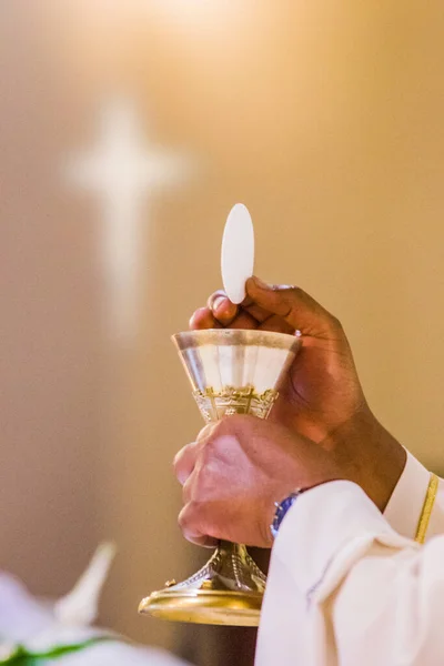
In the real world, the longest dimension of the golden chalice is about 210 millimeters.
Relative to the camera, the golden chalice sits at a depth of 1004 millimeters.
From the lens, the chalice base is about 950 millimeters away.
